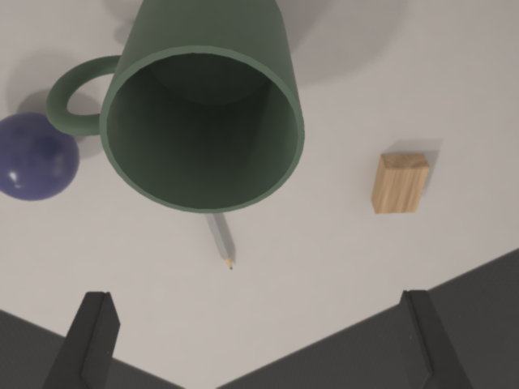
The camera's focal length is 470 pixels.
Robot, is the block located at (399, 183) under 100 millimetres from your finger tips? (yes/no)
No
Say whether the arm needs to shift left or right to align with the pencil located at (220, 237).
left
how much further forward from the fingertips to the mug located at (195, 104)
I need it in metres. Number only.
0.199
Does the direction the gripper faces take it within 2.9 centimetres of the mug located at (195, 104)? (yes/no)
No
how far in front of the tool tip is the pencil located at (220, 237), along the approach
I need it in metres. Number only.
0.201
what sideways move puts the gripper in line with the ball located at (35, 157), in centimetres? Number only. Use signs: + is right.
-13.0
